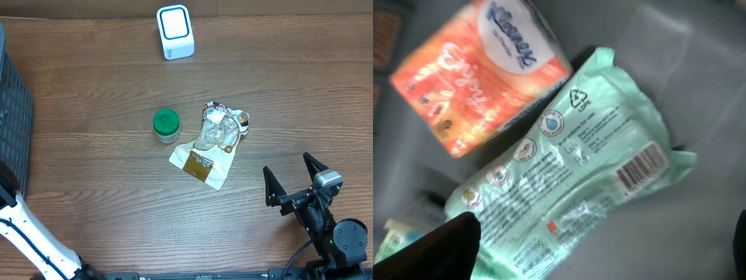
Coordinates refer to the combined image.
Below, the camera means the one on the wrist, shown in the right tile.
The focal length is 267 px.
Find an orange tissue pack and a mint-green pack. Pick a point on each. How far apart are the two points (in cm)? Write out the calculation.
Orange tissue pack: at (484, 62), depth ≈ 12.1 cm
Mint-green pack: at (573, 181), depth ≈ 13.6 cm
Offset in the image plane ≈ 6.9 cm
Depth offset = 13.6 − 12.1 = 1.5 cm
Straight-line distance = √(offset in the image plane² + depth offset²) = √(6.9² + 1.5²) = 7.1 cm
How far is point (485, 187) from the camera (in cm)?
13.5
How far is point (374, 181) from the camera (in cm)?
16.3
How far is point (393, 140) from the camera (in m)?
0.157
